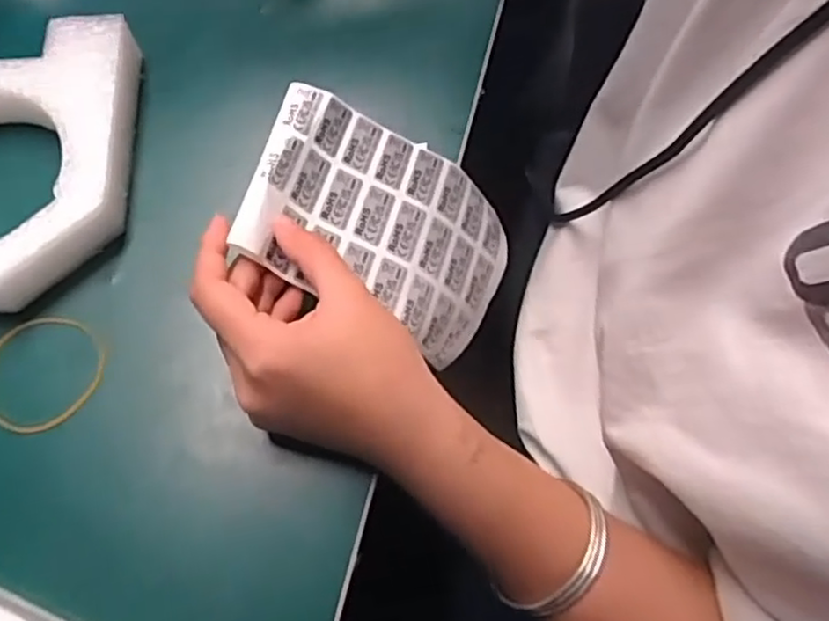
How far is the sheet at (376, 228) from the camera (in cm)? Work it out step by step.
Endpoints: (258, 165), (498, 287)
Physical size: about 14.1 cm
Size in the image = sqrt((498 - 258)^2 + (287 - 165)^2) = 269 px
Focal length: about 690 px
Depth = focal length * physical size / size in the image = 690 * 14.1 / 269 = 36.2 cm
